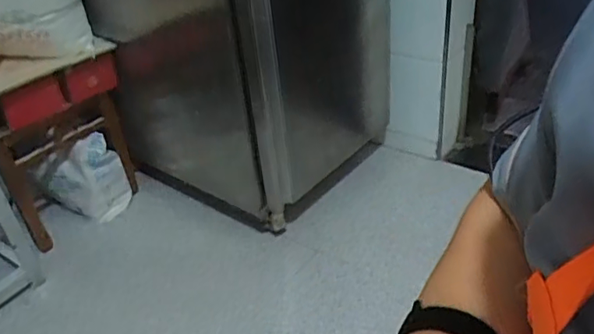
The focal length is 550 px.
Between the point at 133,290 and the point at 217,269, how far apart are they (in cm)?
24.1

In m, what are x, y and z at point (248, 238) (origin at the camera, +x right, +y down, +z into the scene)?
(-0.150, 0.220, 1.688)

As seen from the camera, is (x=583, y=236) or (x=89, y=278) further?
(x=89, y=278)

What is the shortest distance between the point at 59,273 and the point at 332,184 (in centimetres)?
86.0

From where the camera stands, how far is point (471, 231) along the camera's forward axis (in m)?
0.41

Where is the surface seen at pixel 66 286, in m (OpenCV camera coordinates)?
(-0.648, 0.337, 1.541)

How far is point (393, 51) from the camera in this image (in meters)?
1.62

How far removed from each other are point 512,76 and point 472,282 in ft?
5.93

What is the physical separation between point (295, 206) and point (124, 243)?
1.862 ft

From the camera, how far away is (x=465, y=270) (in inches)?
15.81

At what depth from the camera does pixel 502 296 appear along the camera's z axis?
398 mm

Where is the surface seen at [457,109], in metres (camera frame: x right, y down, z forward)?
(0.525, -0.187, 1.787)

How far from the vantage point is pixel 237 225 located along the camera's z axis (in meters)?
1.71

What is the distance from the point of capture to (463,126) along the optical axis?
1874 millimetres

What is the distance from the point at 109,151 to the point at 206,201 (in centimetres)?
34.6

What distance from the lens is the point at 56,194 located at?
1.75 m

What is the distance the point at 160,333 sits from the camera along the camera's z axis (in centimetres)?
140.8

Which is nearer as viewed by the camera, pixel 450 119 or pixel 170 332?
pixel 170 332

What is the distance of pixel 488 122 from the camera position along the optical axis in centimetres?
198.6

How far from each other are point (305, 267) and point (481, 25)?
3.024 ft

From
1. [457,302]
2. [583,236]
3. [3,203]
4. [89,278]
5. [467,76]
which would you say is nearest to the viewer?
[583,236]

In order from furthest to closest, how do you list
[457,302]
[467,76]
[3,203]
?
[467,76]
[3,203]
[457,302]

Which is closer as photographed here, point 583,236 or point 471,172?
point 583,236
